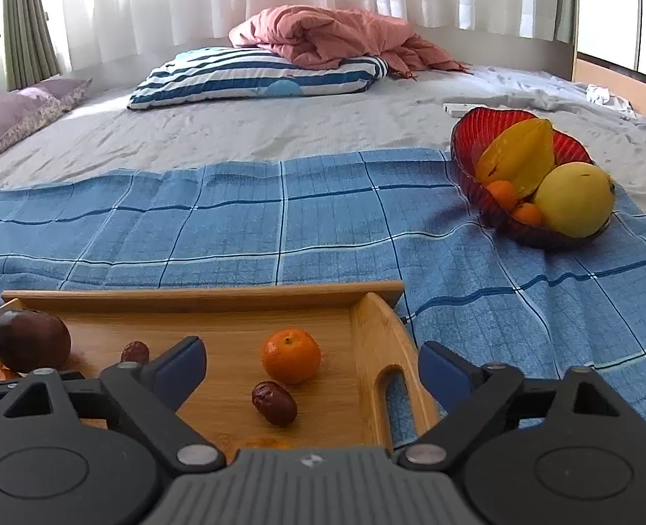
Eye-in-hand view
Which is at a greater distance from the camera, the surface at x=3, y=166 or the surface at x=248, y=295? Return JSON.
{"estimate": "surface at x=3, y=166"}
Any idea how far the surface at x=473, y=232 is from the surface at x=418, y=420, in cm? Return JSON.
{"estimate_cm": 24.3}
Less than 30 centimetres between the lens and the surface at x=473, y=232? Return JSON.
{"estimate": false}
